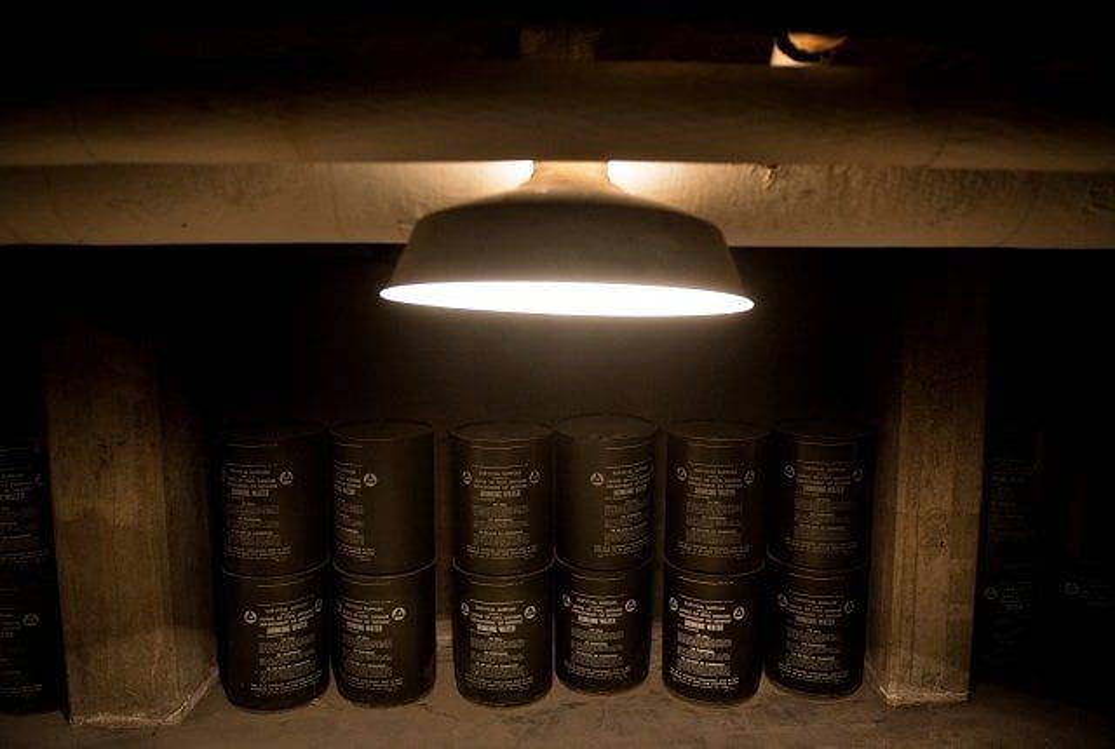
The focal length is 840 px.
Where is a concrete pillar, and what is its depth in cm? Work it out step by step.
Position in the image: (931, 486)
Edge pixels: (913, 702), (948, 253)
Apparent span = sqrt((948 - 913)^2 + (702 - 253)^2) = 450 px
Physical span ≈ 171.0 cm
Depth = focal length * physical span / apparent span = 840 * 171.0 / 450 = 319.2 cm
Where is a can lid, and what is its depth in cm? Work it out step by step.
Position in the image: (605, 427)
Edge pixels: (554, 425), (657, 427)
Apparent span = sqrt((657 - 554)^2 + (427 - 425)^2) = 103 px
Physical span ≈ 40.5 cm
Depth = focal length * physical span / apparent span = 840 * 40.5 / 103 = 330.3 cm
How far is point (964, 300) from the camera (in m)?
3.096
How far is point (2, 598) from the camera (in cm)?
303.8
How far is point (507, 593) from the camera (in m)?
3.089
